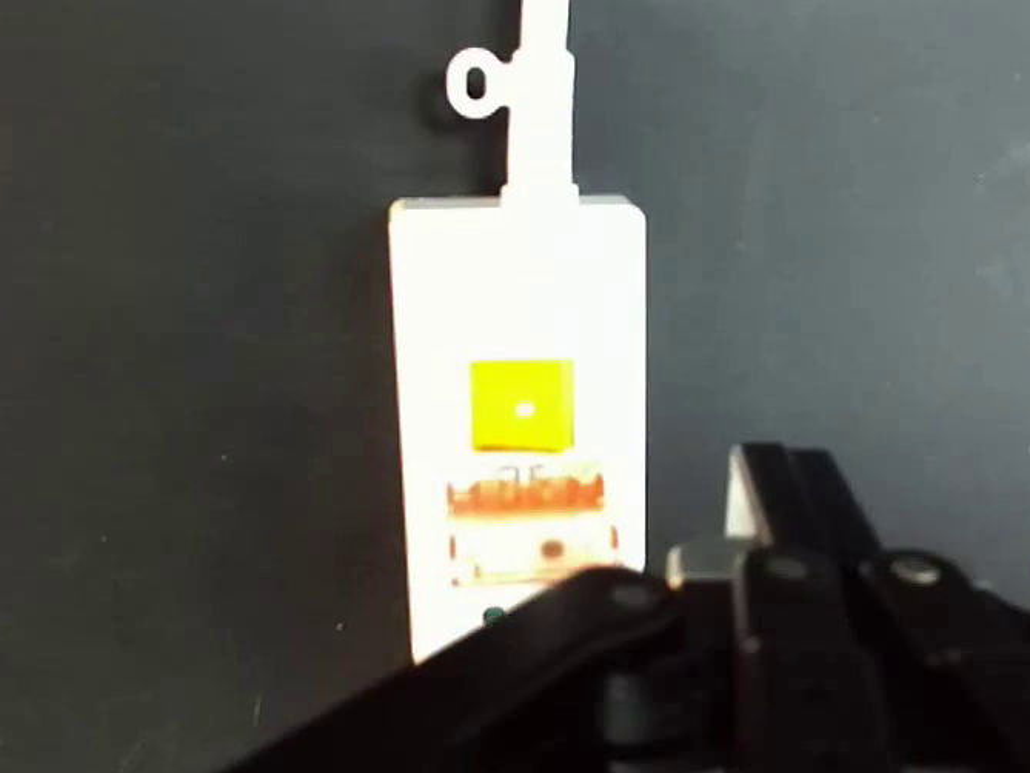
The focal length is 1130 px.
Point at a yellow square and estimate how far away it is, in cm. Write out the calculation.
Position in the image: (521, 388)
Edge pixels: (471, 406), (571, 406)
Size in pixels = 571 - 471 = 100 px
True size ~ 2.0 cm
Depth = focal length * true size / size in pixels = 1130 * 2.0 / 100 = 22.6 cm
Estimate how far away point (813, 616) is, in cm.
11.7
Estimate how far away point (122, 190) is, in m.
0.241
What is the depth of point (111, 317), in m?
0.247
